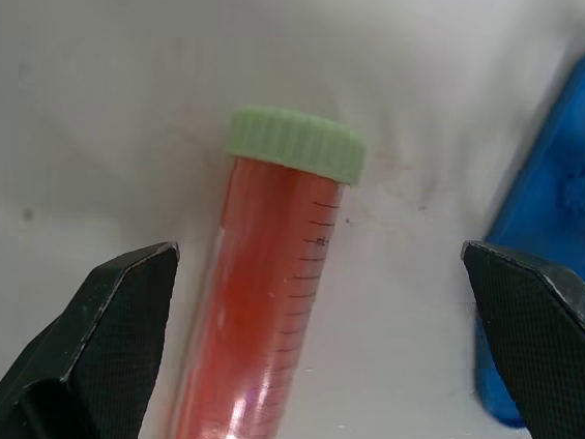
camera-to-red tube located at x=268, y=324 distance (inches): 4
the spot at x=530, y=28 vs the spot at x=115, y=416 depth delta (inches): 2
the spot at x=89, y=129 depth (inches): 4
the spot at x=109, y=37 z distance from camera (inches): 4
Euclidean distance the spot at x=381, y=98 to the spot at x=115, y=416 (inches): 4
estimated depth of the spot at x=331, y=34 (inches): 4
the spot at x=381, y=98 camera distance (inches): 4
